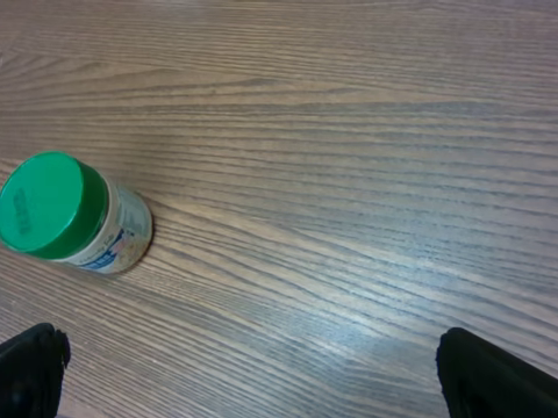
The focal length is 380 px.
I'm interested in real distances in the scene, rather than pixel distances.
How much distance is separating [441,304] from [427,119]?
130 millimetres

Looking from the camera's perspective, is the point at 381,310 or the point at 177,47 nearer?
the point at 381,310

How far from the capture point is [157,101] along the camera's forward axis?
0.336m

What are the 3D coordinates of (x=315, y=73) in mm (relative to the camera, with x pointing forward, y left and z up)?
(309, -30, 111)

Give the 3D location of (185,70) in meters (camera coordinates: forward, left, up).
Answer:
(0.341, 0.086, 0.128)

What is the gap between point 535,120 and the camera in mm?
258

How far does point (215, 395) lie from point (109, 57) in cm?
32.9

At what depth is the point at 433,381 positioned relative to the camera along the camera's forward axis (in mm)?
222

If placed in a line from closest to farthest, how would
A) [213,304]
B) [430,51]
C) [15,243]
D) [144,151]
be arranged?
[15,243]
[213,304]
[430,51]
[144,151]

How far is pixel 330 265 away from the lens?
0.256 metres

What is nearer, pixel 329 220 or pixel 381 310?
pixel 381 310

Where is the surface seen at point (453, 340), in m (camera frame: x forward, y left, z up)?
(0.091, -0.041, -0.031)

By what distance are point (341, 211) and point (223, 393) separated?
0.144 metres

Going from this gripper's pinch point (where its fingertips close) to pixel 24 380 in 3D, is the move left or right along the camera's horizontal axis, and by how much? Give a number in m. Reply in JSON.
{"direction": "left", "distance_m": 0.047}

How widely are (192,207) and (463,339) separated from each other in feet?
0.772

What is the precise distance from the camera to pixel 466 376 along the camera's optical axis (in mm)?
85

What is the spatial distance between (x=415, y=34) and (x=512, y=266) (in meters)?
0.188

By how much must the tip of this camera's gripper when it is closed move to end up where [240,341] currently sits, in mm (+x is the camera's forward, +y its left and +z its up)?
(158, 21, -55)

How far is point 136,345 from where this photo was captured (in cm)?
26.7

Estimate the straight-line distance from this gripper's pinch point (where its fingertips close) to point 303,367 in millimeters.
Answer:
160

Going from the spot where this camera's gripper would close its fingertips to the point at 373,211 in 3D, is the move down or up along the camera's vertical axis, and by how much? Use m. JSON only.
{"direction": "up", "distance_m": 0.032}

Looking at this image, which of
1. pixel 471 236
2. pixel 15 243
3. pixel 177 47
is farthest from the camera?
pixel 177 47

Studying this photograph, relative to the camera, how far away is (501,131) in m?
0.261

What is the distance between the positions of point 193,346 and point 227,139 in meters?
0.160

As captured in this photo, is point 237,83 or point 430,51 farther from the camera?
point 237,83

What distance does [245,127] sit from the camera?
30.6cm

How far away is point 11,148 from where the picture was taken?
0.360m
